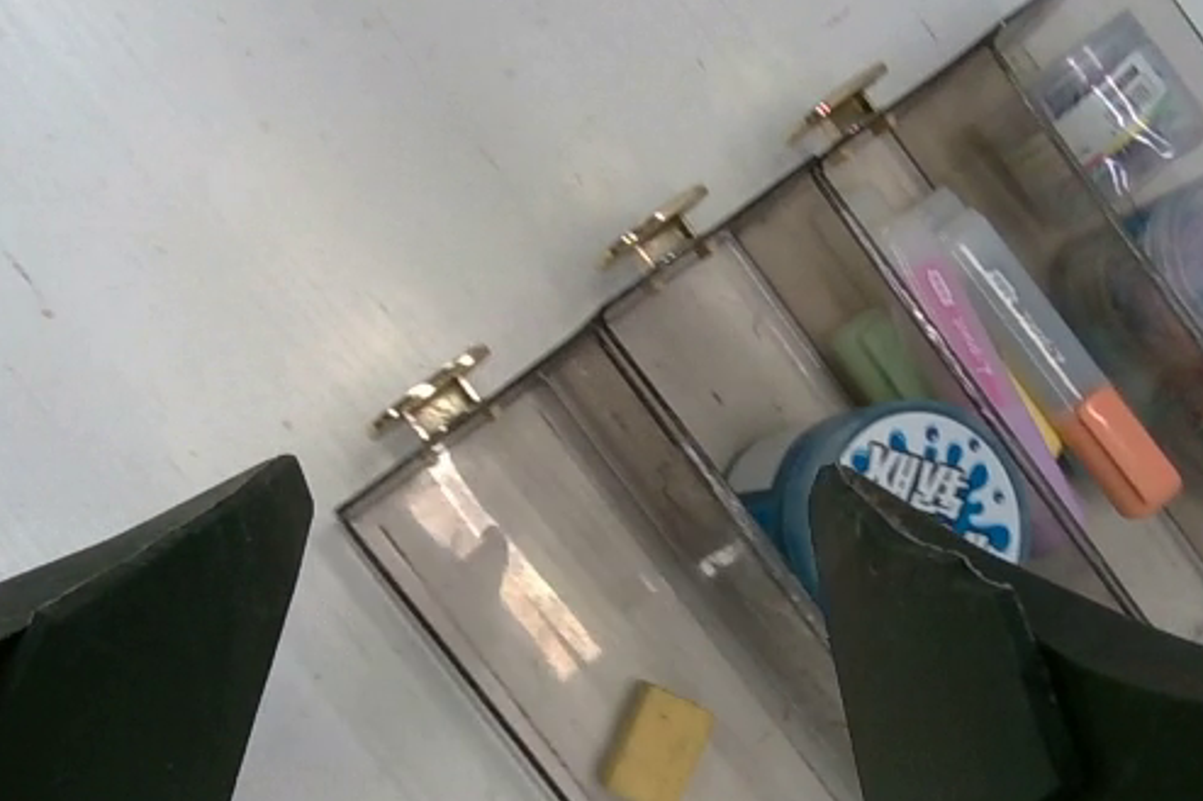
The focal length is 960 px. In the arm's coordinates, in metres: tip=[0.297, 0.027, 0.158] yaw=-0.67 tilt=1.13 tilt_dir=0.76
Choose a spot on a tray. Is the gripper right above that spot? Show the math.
Tray: at (524, 563)
Spot straight below the gripper: (443, 539)
Error right in the picture ~ 0.025 m
Error up in the picture ~ -0.007 m
Picture right, in the arm's axes = (cos(yaw), sin(yaw)) = (cos(-0.67), sin(-0.67)) = (0.784, -0.621)
Picture up, in the arm's axes = (-sin(yaw), cos(yaw)) = (0.621, 0.784)
Move = error right * picture right + error up * picture up = 0.025 * (0.784, -0.621) + (-0.007) * (0.621, 0.784) = (0.015, -0.021) m
New position = tip + move = (0.297, 0.027) + (0.015, -0.021) = (0.312, 0.006) m
Distance to move = sqrt(0.015**2 + (-0.021)**2) = 0.026 m
Lined up (within 0.02 m)? 0.026 >= 0.02, so no
